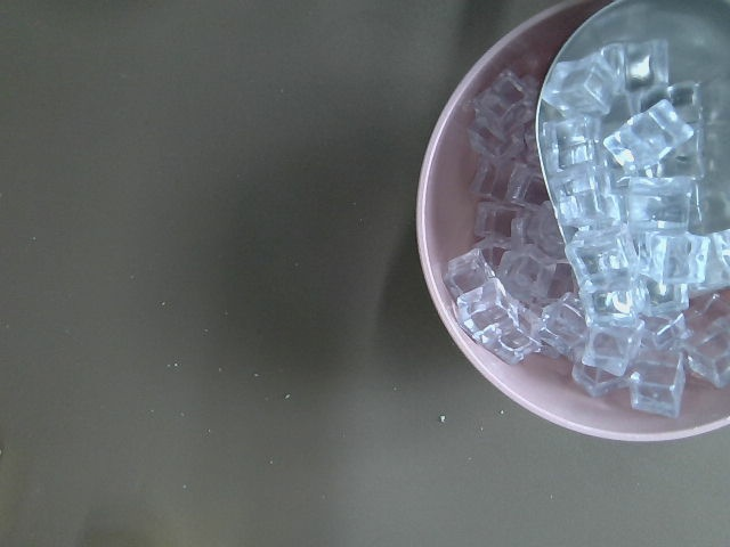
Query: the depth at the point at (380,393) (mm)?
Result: 333 mm
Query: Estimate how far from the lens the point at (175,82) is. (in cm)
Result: 33.0 cm
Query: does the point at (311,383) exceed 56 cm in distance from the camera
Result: No
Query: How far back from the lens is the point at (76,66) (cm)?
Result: 33.1 cm
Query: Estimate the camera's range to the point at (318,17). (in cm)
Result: 32.8 cm
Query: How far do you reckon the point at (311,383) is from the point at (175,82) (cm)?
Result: 20.8 cm
